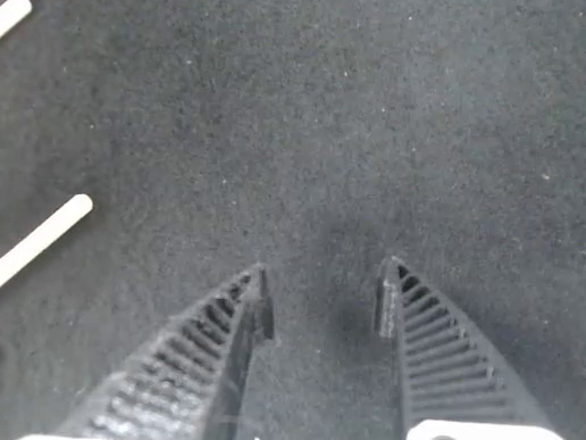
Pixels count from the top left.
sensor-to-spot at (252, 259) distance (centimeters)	14.7
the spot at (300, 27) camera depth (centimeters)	15.3
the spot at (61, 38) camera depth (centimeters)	16.1
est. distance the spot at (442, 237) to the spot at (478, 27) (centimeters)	6.2
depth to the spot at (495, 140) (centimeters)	14.3
